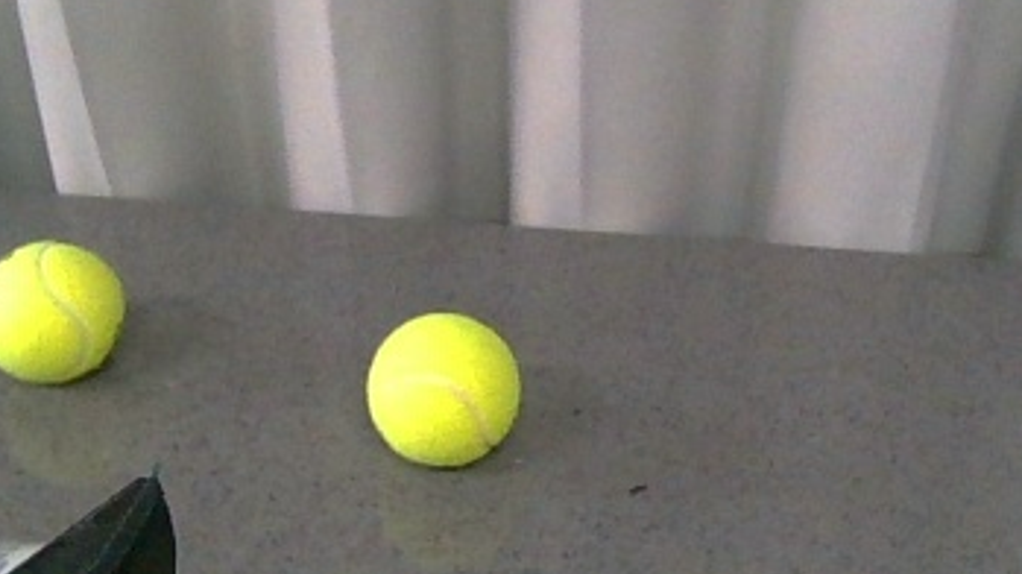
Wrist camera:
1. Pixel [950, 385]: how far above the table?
approximately 0.0 in
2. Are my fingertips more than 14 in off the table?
no
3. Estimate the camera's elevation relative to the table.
approximately 13.9 in
